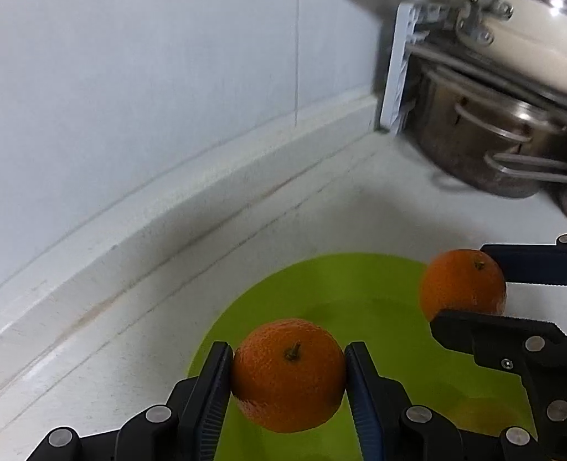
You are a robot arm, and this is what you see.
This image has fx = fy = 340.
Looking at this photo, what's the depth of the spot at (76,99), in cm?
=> 15.8 cm
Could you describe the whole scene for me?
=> Two sets of black gripper fingers reach in from the bottom and the right, each with an orange citrus fruit between them. Beneath them is a round green plate or board on a pale counter, with another yellowish-orange fruit partly visible near the bottom. Metal pots and a rack stand at the upper right, beside a plain light wall.
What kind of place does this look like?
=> It looks like a kitchen counter with cookware on it.
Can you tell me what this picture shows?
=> Black gripper fingers are around orange citrus fruits above a round green surface, with metal pots in the background.
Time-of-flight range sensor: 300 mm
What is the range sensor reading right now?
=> The time-of-flight range sensor reads 300 mm.
